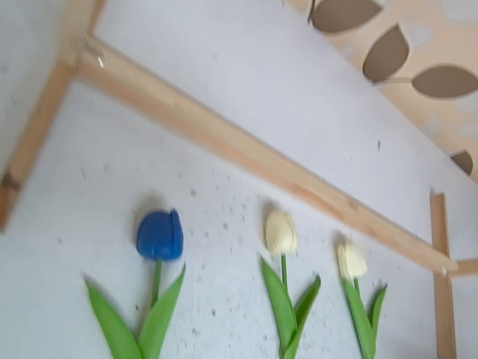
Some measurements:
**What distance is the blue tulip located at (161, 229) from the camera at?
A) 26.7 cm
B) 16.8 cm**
A

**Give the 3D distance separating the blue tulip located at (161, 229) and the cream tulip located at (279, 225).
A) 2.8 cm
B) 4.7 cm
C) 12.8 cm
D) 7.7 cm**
C

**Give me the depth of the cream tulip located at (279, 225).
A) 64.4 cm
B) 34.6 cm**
B

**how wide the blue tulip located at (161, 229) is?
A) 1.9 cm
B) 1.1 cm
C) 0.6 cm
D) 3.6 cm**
D

